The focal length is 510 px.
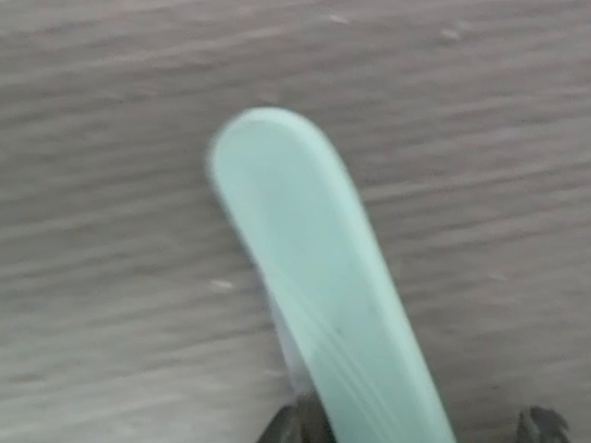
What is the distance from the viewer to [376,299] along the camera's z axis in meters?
0.096

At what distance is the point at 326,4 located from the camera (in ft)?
0.347

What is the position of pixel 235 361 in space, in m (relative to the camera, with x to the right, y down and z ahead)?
(-0.010, 0.024, 0.108)

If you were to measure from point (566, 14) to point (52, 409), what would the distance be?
12.4cm

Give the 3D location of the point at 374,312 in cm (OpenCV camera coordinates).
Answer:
(1.5, 1.5, 9.7)

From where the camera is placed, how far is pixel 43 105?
0.118 metres

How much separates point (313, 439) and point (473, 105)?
0.221 ft

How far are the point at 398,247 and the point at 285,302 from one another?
2.3 centimetres

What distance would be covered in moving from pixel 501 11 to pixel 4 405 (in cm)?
12.0

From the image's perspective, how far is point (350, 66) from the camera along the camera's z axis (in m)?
0.104

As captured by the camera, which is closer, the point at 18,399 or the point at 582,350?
the point at 582,350

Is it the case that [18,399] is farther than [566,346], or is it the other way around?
[18,399]

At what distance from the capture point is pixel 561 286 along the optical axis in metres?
0.095

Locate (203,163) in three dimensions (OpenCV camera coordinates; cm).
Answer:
(-1.7, -1.2, 11.0)

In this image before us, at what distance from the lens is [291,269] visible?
102mm

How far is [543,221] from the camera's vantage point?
9.5 centimetres

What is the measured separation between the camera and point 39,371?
0.117m

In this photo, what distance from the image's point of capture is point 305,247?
10.1 cm

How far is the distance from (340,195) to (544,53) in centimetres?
5.1

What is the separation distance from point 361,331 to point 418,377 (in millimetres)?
13
